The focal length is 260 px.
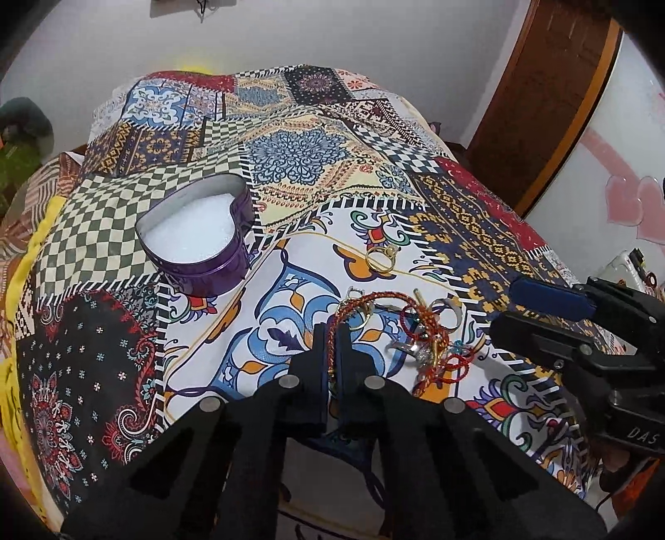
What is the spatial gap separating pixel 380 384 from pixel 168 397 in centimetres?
11.1

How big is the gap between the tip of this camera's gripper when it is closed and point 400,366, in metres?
0.039

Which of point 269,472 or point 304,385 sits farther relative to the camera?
point 304,385

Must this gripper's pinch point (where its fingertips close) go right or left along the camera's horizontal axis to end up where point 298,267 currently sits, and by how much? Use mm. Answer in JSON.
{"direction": "left", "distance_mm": 21}

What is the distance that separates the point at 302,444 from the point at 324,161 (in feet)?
0.818

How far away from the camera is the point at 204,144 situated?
1.067 feet

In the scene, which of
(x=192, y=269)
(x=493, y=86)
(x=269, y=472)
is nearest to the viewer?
(x=269, y=472)

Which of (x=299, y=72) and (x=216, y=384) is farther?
(x=299, y=72)

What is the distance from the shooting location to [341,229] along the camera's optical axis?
0.175 metres

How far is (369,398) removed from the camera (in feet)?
0.241

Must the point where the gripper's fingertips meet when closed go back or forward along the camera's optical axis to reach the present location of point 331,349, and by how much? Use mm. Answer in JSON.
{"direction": "back", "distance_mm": 23}

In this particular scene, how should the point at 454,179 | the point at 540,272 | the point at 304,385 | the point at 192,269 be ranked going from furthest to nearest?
the point at 454,179 → the point at 540,272 → the point at 192,269 → the point at 304,385

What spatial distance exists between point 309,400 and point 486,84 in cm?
229.4

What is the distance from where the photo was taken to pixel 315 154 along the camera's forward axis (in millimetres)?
269

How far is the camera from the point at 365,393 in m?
0.075

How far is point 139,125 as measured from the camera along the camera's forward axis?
0.926ft

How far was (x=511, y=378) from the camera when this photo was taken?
105 mm

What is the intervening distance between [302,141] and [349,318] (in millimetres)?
250

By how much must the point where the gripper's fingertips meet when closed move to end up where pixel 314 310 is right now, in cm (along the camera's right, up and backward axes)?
(-1.0, 1.2, -0.3)

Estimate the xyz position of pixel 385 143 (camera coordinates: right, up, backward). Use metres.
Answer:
(0.079, 0.190, -0.354)

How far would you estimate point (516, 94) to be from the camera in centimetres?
114.8

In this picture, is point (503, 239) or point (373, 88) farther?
point (373, 88)

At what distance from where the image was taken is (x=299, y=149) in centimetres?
28.1

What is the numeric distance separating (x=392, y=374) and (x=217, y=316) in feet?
0.361

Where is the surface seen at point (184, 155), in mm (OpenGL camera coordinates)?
(-215, 162, -297)

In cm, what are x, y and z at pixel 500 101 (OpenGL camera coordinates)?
(125.7, 125.0, -131.0)
